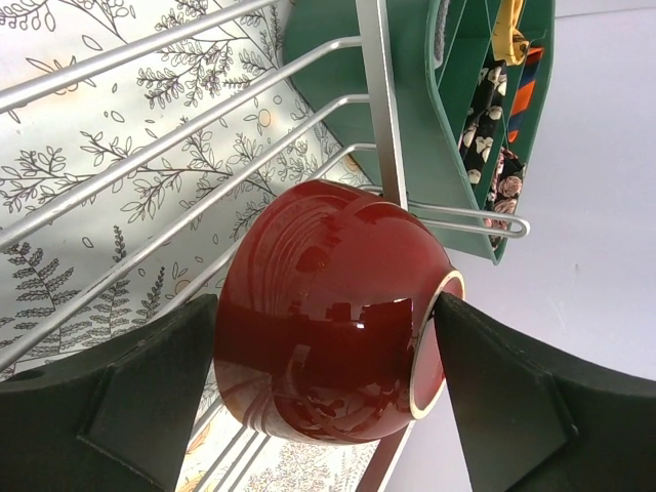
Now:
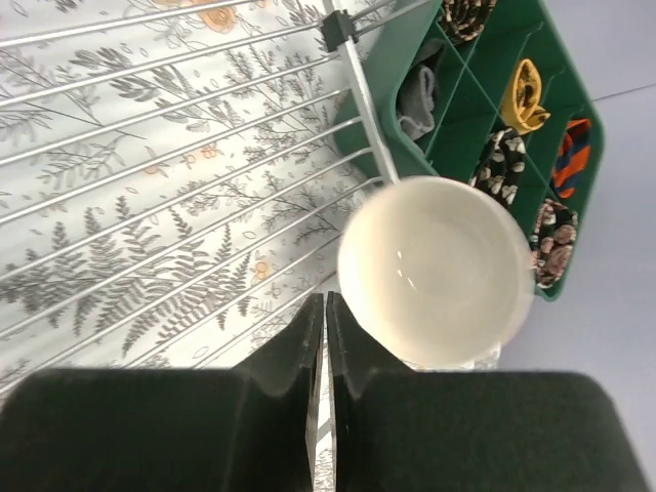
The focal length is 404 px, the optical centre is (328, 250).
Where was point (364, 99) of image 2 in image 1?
[380, 4]
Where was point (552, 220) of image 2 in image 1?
[500, 170]
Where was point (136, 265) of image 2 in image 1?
out of view
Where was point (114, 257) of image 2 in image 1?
out of view
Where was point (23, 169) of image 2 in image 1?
out of view
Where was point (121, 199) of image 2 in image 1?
out of view
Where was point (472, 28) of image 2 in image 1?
out of view
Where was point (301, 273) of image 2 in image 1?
hidden
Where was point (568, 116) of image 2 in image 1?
[529, 43]
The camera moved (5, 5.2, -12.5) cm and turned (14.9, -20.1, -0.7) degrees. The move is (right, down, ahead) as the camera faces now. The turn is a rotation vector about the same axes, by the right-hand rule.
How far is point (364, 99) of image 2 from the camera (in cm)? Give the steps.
In image 1: (380, 4)
Lens distortion: small
With the camera's turn undone = (380, 4) rotated by (-14.9, 20.1, 0.7) degrees = (525, 115)
Shift in x = 525 - 364 = 161 px
Pixels from centre = 525 - 328 = 197 px
Depth = (focal length × move right - pixels from centre × move ahead) / shift = (404 × 5 - 197 × (-12.5)) / 161 = (2020 - (-2462.5)) / 161 = 4482.5 / 161 = 27.8 cm
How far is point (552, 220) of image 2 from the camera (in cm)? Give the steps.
In image 1: (500, 170)
Lens distortion: small
With the camera's turn undone = (500, 170) rotated by (-14.9, 20.1, 0.7) degrees = (702, 274)
Shift in x = 702 - 552 = 150 px
Pixels from centre = 702 - 328 = 374 px
Depth = (focal length × move right - pixels from centre × move ahead) / shift = (404 × 5 - 374 × (-12.5)) / 150 = (2020 - (-4675)) / 150 = 6695 / 150 = 44.6 cm
